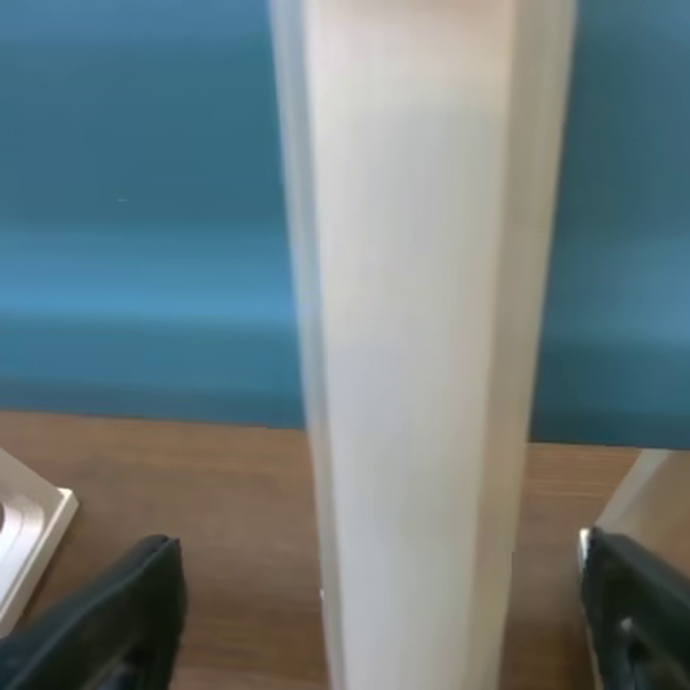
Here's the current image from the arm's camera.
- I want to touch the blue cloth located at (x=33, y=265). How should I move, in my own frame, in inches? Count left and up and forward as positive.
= [2, 2, 1]
